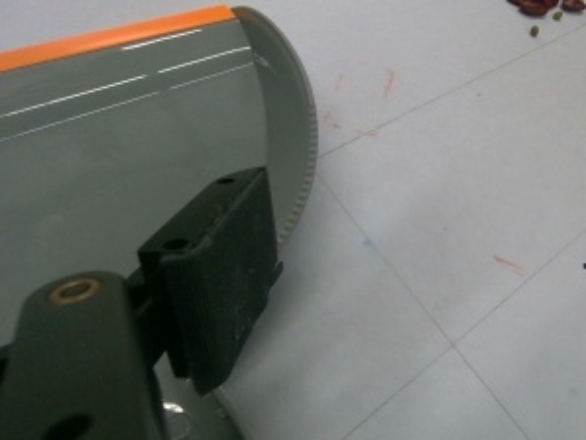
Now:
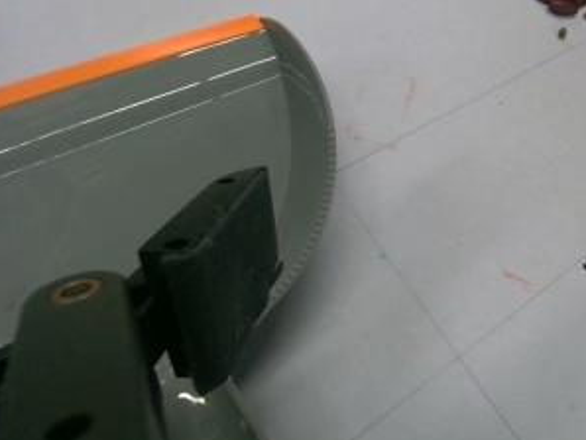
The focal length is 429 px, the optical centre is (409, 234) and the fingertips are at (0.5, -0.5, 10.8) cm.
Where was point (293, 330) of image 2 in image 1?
[274, 322]
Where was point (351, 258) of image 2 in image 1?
[333, 245]
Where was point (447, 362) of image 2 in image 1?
[441, 350]
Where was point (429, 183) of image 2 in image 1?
[413, 170]
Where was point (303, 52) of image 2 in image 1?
[285, 40]
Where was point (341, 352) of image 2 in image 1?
[326, 344]
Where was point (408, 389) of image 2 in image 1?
[401, 381]
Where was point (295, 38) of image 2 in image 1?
[276, 26]
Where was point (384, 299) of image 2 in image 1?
[370, 286]
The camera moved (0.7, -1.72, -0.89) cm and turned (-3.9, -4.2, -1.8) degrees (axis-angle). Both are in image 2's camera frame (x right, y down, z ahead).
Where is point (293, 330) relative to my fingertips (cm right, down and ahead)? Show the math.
In image 1: (274, 322)
Lens distortion: small
Without the rotation = (274, 322) rotated by (3.9, 4.2, 1.8) degrees = (307, 287)
Parallax in y = 287 - 330 = -43 px
Pixels from centre = 287 - 234 = 53 px
Depth = (focal length · move down - pixels from centre · move ahead) / parallax = (429 · (-1.72) - 53 · (-0.89)) / (-43) = (-737.88 - (-47.17)) / (-43) = -690.71 / (-43) = 16.1 cm
Right of the camera = (x - centre x) · depth / focal length = (293 - 409) · 16.1 / 429 = -4.4 cm
Down from the camera = (y - centre y) · depth / focal length = (330 - 234) · 16.1 / 429 = 3.6 cm
Offset = (right, down, depth) - fingertips = (-4.4, 3.6, 16.1) - (0.5, -0.5, 10.8) = (-4.9, 4.1, 5.3) cm
Would closing now pinch that exact spot? no
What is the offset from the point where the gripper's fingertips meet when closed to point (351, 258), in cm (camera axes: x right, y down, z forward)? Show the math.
In image 1: (333, 245)
Lens distortion: small
Without the rotation = (333, 245) rotated by (3.9, 4.2, 1.8) degrees = (365, 214)
Parallax in y = 214 - 258 = -44 px
Pixels from centre = 214 - 234 = -20 px
Depth = (focal length · move down - pixels from centre · move ahead) / parallax = (429 · (-1.72) - (-20) · (-0.89)) / (-44) = (-737.88 - 17.8) / (-44) = -755.68 / (-44) = 17.2 cm
Right of the camera = (x - centre x) · depth / focal length = (351 - 409) · 17.2 / 429 = -2.3 cm
Down from the camera = (y - centre y) · depth / focal length = (258 - 234) · 17.2 / 429 = 1.0 cm
Offset = (right, down, depth) - fingertips = (-2.3, 1.0, 17.2) - (0.5, -0.5, 10.8) = (-2.8, 1.5, 6.4) cm
Would closing now pinch that exact spot? no
